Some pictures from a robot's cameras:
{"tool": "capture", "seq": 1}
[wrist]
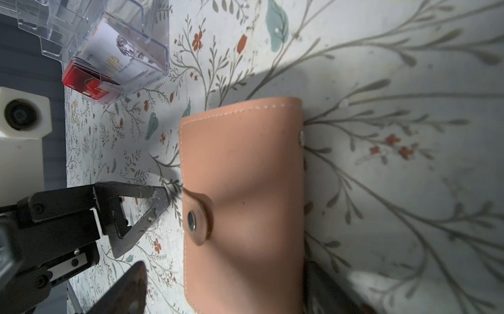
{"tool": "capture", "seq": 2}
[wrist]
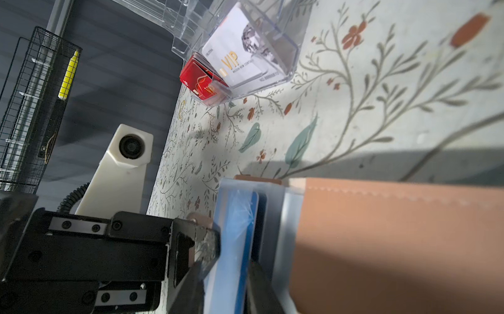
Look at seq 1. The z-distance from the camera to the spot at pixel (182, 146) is 11.5 centimeters.
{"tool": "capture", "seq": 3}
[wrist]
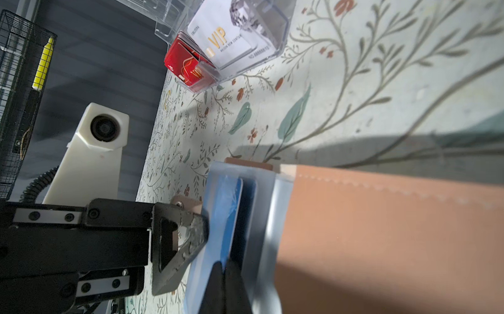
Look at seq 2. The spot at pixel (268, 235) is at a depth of 10.8 centimeters.
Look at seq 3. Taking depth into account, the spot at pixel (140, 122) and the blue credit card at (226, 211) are 65.7 centimeters apart.
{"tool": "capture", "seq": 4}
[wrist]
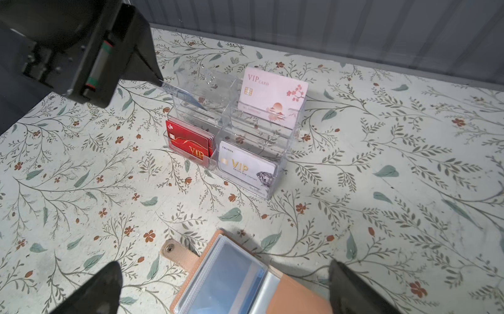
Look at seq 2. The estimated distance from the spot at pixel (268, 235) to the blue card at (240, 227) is 1.6 centimeters.
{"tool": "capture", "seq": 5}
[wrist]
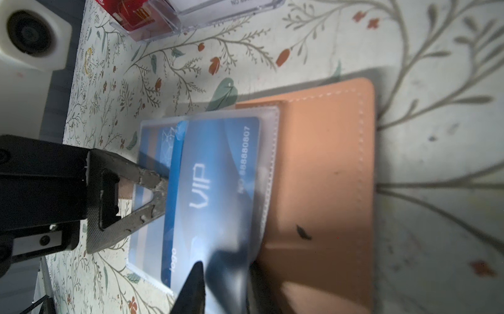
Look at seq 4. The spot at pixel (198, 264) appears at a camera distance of 26.0 centimeters.
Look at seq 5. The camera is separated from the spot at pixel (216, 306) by 9.1 centimeters.
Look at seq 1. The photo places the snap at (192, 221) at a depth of 10.4 centimeters.
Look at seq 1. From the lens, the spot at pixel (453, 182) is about 7.5 centimeters away.
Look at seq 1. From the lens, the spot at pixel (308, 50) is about 10.3 centimeters away.
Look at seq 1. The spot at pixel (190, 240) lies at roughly 11.0 centimeters from the camera.
